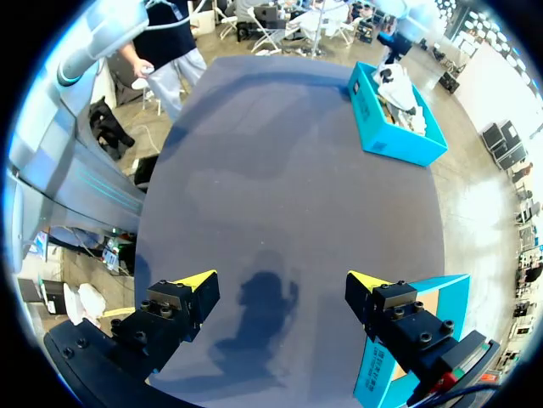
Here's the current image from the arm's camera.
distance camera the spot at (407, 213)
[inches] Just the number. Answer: 17.8
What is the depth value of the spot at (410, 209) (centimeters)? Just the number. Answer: 45.8
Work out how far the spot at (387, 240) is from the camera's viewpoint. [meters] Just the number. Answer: 0.425
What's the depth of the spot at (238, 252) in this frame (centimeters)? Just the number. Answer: 39.4
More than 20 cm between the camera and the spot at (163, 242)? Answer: Yes
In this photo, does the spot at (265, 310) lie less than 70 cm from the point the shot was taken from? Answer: Yes
